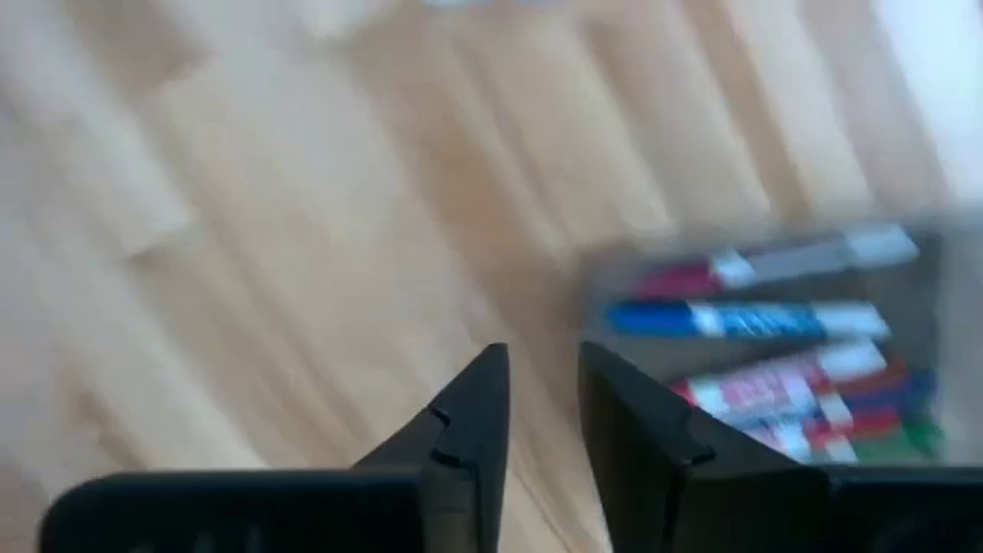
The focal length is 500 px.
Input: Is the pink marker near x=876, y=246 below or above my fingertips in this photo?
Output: above
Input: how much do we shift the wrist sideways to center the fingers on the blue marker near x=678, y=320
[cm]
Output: 6.9 centimeters right
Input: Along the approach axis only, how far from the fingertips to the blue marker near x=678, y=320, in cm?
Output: 10.4 centimeters
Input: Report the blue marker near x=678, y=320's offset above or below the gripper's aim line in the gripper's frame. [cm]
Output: 4.0 centimeters down
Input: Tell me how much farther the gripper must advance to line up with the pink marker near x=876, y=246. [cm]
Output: 12.2 centimeters
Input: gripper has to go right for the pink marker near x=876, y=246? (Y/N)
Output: Y
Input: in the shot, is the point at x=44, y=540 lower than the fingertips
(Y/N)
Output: Y
